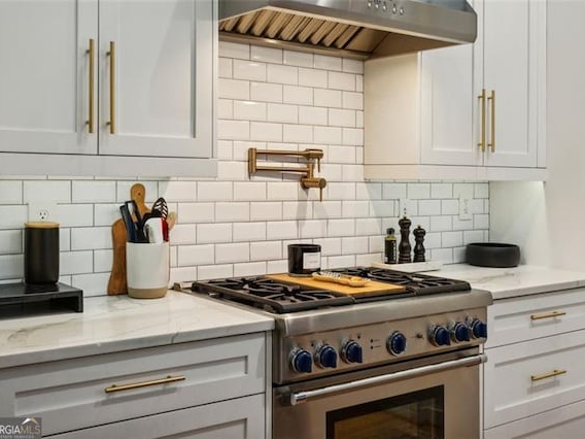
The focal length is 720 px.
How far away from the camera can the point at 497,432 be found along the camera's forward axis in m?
2.77

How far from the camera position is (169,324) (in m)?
2.04

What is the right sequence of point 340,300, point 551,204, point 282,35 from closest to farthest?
point 340,300, point 282,35, point 551,204

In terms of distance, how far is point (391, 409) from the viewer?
2.38m

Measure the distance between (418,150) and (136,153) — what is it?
4.07ft

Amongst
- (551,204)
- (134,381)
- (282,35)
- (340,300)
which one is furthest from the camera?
(551,204)

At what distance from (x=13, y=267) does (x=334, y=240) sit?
4.39 feet

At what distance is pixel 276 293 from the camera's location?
2.41 m

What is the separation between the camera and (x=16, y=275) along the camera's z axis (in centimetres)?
239

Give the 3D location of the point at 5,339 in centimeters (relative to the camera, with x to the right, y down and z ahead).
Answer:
(-74, 31, 187)

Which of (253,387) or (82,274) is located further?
(82,274)

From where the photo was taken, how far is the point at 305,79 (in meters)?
3.03

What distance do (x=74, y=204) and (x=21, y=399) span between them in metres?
0.90

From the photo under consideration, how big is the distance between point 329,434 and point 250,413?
0.28 m

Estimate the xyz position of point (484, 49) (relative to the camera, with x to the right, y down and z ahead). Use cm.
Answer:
(85, -75, 319)

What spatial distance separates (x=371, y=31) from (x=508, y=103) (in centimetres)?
77

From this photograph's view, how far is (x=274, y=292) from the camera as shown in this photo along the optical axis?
2.42m

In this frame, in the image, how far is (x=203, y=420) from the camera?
6.56ft

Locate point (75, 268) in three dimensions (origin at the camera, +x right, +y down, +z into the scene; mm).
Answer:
(-749, 169, 2506)

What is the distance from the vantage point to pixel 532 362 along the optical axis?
9.50 ft

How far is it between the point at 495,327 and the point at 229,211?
1.12 meters

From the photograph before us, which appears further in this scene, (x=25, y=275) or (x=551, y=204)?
(x=551, y=204)
